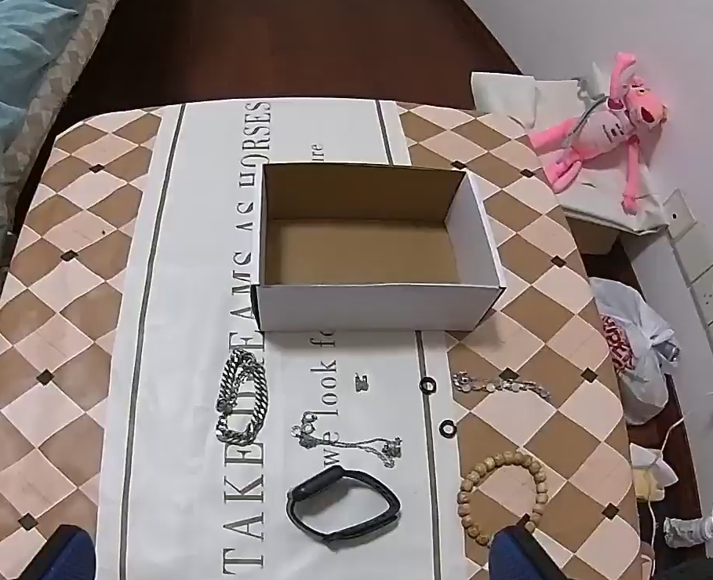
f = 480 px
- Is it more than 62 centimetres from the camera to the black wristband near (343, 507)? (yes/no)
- no
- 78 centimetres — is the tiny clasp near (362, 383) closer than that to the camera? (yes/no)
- yes
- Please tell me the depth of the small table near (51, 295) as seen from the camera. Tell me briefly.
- The camera is 36.6 centimetres from the small table near (51, 295).
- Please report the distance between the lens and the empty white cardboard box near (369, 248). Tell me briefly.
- Around 42.6 centimetres.
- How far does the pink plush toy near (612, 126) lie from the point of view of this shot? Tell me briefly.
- 85.0 centimetres.
